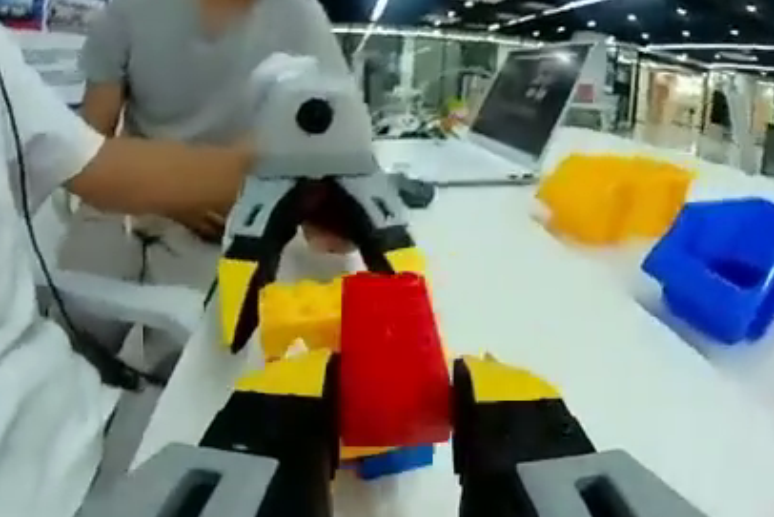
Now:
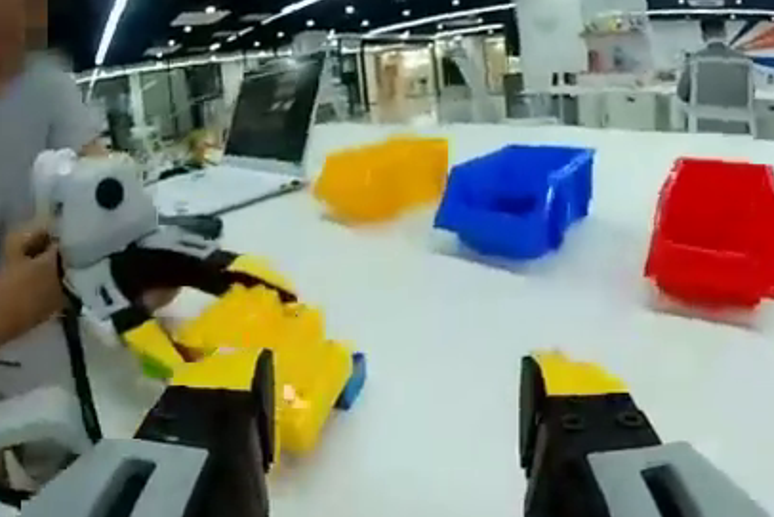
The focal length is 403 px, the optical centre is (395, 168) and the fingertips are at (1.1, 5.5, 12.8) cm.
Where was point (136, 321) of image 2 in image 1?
[243, 255]
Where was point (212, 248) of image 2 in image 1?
[397, 219]
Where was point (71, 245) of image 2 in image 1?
[263, 153]
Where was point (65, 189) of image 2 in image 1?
[271, 96]
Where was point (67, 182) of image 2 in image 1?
[276, 89]
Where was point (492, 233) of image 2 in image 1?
[698, 297]
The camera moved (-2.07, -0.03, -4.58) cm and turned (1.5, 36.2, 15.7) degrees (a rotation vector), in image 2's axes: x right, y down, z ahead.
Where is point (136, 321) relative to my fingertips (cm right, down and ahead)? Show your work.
Match in image 1: (243, 255)
Lens distortion: too large to triangulate
Depth ≈ 17.2 cm
Right of the camera ≈ -13.9 cm
Down from the camera ≈ 8.2 cm
From the fingertips = (right, down, depth) − fingertips = (-13.9, 8.2, 17.2) − (1.1, 5.5, 12.8) = (-15.0, 2.7, 4.4) cm
If I closed now, would that point be between the fingertips? no
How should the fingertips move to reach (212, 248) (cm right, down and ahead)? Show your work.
Match in image 1: (397, 219)
Lens distortion: too large to triangulate
Depth ≈ 24.9 cm
Right of the camera ≈ -12.4 cm
Down from the camera ≈ 5.4 cm
From the fingertips = (right, down, depth) − fingertips = (-12.4, 5.4, 24.9) − (1.1, 5.5, 12.8) = (-13.5, -0.1, 12.1) cm
If I closed now, would that point be between the fingertips? no
